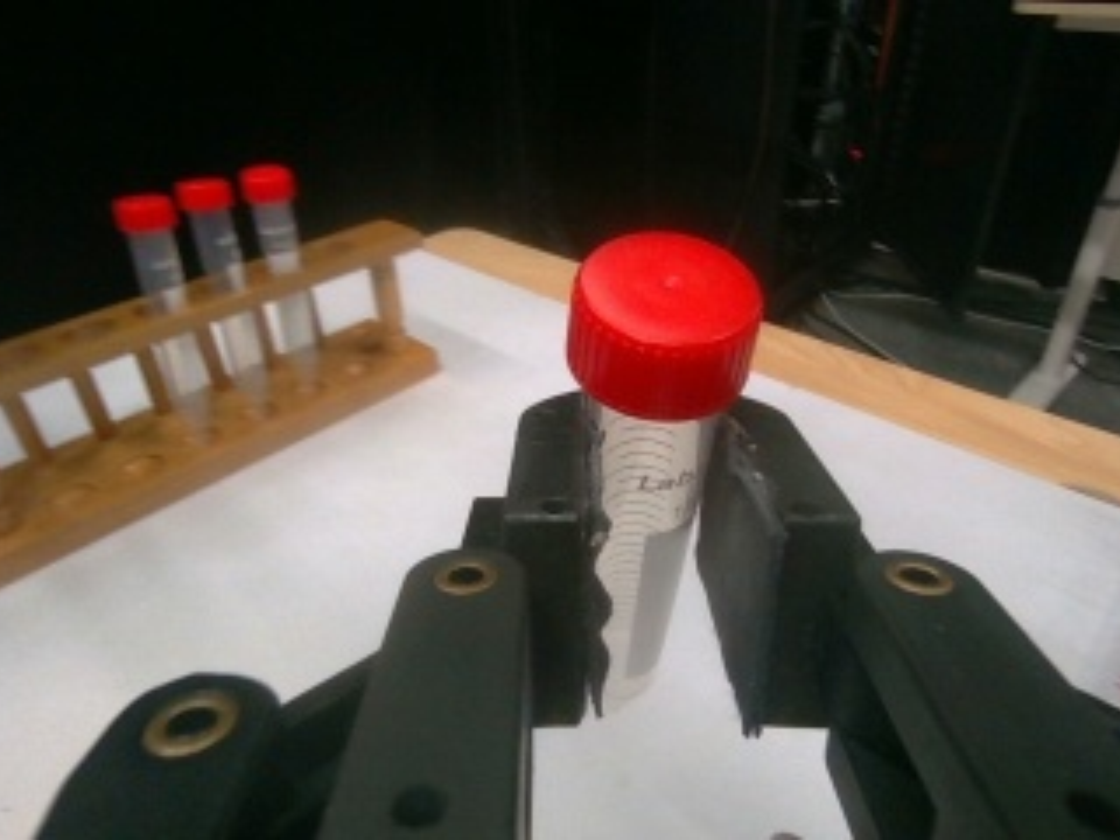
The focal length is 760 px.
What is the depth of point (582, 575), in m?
0.075
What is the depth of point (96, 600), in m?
0.305
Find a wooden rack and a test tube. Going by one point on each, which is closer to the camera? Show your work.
Wooden rack: pixel (19, 512), depth ≈ 32.8 cm
Test tube: pixel (670, 306), depth ≈ 6.8 cm
Depths: 6.8 < 32.8
Closer: test tube
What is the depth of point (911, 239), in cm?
183.1
